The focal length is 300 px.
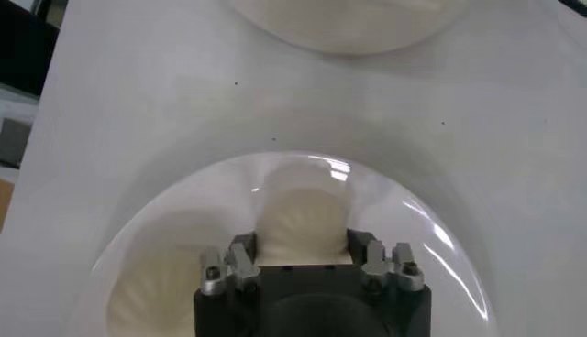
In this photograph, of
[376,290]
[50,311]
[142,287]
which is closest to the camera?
[376,290]

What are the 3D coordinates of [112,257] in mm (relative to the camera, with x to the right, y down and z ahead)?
(-133, 61, 218)

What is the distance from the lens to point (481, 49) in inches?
11.24

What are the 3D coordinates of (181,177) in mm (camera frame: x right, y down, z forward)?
(-96, 3, 254)

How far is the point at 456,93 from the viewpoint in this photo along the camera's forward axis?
27.8cm

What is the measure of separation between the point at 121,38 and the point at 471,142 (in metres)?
0.329

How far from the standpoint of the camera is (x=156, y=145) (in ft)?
0.845

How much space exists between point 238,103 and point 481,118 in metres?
0.223

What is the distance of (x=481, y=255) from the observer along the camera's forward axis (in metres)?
0.259

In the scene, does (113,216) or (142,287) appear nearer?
(142,287)

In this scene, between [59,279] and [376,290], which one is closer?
[376,290]

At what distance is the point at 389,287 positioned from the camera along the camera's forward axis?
0.145 meters

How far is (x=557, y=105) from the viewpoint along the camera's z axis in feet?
0.921

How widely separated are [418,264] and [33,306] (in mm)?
305

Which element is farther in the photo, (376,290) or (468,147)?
(468,147)

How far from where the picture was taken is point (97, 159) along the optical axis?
25.3 centimetres

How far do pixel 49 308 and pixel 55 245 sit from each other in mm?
48

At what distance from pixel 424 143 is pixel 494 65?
0.350ft

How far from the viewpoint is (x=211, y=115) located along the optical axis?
0.864 ft

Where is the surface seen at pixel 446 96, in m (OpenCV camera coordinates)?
(0.139, -0.071, 0.277)

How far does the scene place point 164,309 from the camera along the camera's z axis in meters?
0.220

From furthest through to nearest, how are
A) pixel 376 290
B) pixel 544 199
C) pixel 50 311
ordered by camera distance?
pixel 544 199, pixel 50 311, pixel 376 290

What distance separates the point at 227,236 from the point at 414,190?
0.534 ft
